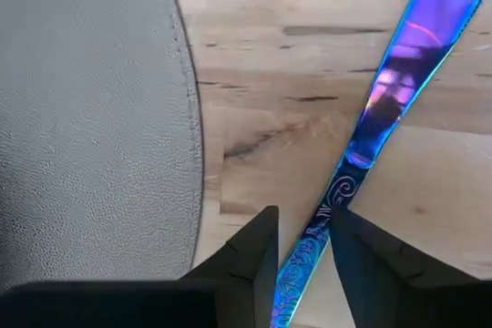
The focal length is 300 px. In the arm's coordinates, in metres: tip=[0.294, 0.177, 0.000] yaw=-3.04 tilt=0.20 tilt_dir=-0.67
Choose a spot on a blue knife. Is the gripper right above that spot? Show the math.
Blue knife: pixel (394, 82)
Spot straight below the gripper: (305, 210)
Gap right in the picture ≈ 0.029 m
Gap up in the picture ≈ 0.047 m
Picture right, in the arm's axes = (cos(yaw), sin(yaw)) = (cos(-3.04), sin(-3.04)) = (-0.995, -0.101)
Picture up, in the arm's axes = (-sin(yaw), cos(yaw)) = (0.101, -0.995)
Move = gap right × picture right + gap up × picture up = 0.029 × (-0.995, -0.101) + 0.047 × (0.101, -0.995) = (-0.024, -0.050) m
Target = tip + move = (0.294, 0.177) + (-0.024, -0.050) = (0.270, 0.127) m
Distance to move = √((-0.024)² + (-0.050)²) = 0.055 m
Lined up (within 0.02 m)? 0.055 ≥ 0.02, so no
